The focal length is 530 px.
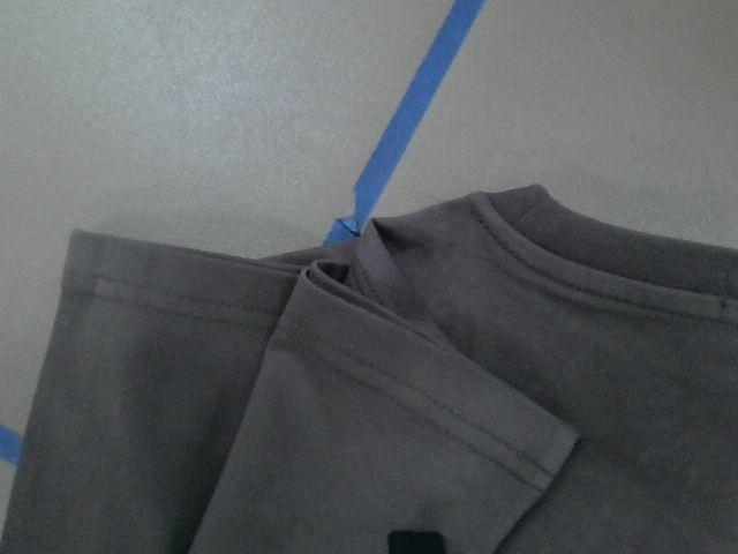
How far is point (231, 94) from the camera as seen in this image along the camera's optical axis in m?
0.200

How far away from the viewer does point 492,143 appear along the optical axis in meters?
0.193

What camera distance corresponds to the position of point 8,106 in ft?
0.669

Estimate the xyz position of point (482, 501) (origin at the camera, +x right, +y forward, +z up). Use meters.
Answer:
(0.035, 0.165, -0.070)

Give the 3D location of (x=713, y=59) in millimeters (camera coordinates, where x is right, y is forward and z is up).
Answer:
(124, 192, 78)

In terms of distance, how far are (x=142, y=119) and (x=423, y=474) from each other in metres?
0.162

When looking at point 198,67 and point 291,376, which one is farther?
point 198,67

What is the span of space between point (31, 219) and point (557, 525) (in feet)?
0.702

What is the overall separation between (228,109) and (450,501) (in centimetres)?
15.7

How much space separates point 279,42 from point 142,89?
2.17 inches

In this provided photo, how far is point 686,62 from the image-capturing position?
0.193 m

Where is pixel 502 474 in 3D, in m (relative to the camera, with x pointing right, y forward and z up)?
(0.041, 0.165, -0.062)

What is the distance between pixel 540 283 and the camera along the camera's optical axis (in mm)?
181

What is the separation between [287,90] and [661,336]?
158 mm

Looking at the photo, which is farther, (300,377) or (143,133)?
(143,133)

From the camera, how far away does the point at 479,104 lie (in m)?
0.195

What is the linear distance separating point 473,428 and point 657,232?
0.313ft

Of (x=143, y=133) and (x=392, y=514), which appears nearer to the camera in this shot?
(x=392, y=514)

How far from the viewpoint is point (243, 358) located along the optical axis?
0.179 meters

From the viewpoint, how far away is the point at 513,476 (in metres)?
0.166

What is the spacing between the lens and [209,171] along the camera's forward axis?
0.197 m
